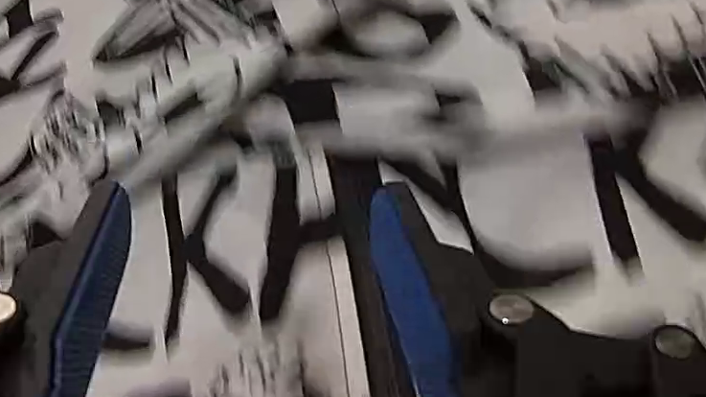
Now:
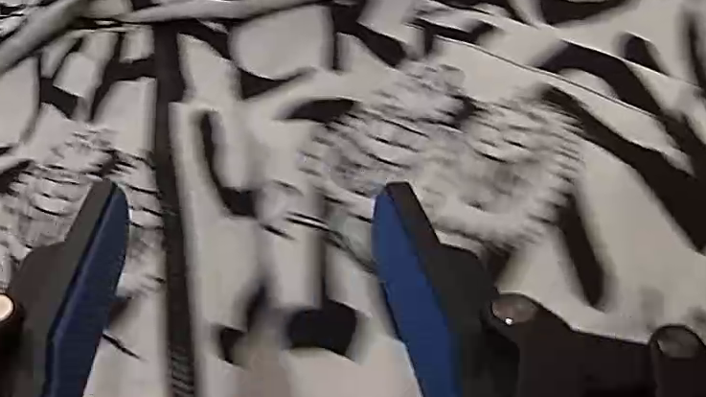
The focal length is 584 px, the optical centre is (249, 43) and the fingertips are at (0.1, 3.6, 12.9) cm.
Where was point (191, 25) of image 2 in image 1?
[399, 167]
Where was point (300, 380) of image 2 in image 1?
out of view
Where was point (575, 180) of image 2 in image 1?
out of view
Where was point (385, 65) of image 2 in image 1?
[684, 254]
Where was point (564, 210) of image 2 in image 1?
out of view
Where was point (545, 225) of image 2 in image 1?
out of view
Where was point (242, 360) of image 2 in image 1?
out of view
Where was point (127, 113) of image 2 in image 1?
[324, 321]
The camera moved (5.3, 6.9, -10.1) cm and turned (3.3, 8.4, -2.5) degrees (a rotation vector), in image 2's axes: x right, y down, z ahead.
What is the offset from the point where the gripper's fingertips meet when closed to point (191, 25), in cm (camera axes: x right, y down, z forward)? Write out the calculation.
Match in image 1: (399, 167)
Lens distortion: small
Without the rotation = (399, 167) rotated by (-3.3, -8.4, 2.5) degrees = (306, 204)
Shift in y = 204 − 25 = 179 px
Pixels from centre = 204 − 43 = 161 px
Depth = (focal length × move down − pixels from centre × move ahead) / shift = (584 × 6.9 − 161 × (-10.1)) / 179 = (4029.6 − (-1626.1)) / 179 = 5655.7 / 179 = 31.6 cm
Right of the camera = (x − centre x) × depth / focal length = (191 − 249) × 31.6 / 584 = -3.1 cm
Down from the camera = (y − centre y) × depth / focal length = (25 − 43) × 31.6 / 584 = -1.0 cm
From the fingertips = (right, down, depth) − fingertips = (-3.1, -1.0, 31.6) − (0.1, 3.6, 12.9) = (-3.2, -4.6, 18.7) cm
If I closed now, would that point be between the fingertips? no
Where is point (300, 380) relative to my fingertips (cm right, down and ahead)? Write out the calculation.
Match in image 1: out of view, so can't triangulate
Depth ≈ 14.5 cm
Right of the camera ≈ 1.4 cm
Down from the camera ≈ 9.5 cm
From the fingertips = (right, down, depth) − fingertips = (1.4, 9.5, 14.5) − (0.1, 3.6, 12.9) = (1.3, 5.9, 1.6) cm
If I closed now, would that point be between the fingertips? no
